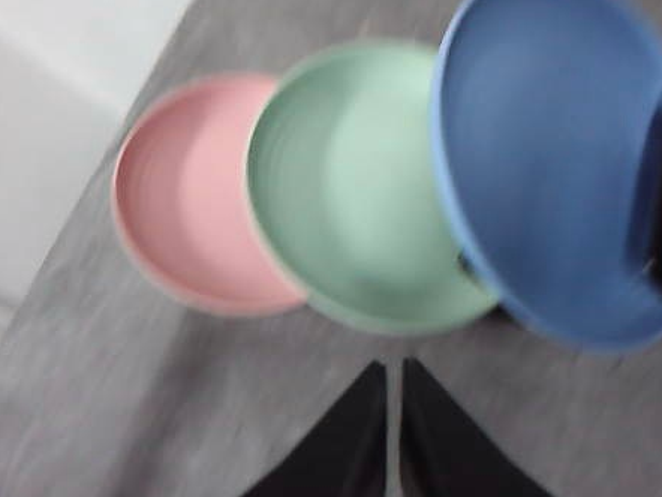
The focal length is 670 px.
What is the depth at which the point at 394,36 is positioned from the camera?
66.4cm

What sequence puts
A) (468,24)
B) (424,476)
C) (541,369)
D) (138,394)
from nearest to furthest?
(424,476), (468,24), (541,369), (138,394)

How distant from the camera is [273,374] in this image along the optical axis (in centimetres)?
55.0

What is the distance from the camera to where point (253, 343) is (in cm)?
58.3

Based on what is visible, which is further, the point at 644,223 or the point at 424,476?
the point at 644,223

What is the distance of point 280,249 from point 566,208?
16.6cm

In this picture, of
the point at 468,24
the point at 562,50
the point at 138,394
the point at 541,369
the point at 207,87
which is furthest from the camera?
the point at 138,394

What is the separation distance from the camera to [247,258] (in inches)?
21.31

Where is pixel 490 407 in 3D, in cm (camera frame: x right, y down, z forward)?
(9.7, 9.7, 41.0)

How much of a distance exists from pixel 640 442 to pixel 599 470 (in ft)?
0.086

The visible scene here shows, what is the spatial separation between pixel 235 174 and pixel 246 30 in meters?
0.404

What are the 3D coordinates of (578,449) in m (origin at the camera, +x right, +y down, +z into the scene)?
(0.136, 0.110, 0.365)

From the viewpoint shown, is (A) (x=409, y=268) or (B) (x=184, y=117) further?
(B) (x=184, y=117)

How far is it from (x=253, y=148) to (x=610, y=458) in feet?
0.885

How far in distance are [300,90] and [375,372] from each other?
0.349 meters

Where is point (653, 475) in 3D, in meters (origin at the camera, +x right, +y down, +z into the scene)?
(0.163, 0.115, 0.336)

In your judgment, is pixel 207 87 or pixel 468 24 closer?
pixel 468 24

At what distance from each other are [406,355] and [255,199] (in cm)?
15.3

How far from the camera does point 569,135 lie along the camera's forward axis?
1.166 feet

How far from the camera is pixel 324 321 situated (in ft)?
1.778

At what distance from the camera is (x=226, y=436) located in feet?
1.805

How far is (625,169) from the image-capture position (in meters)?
0.370

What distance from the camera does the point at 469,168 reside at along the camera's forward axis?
31.5 centimetres
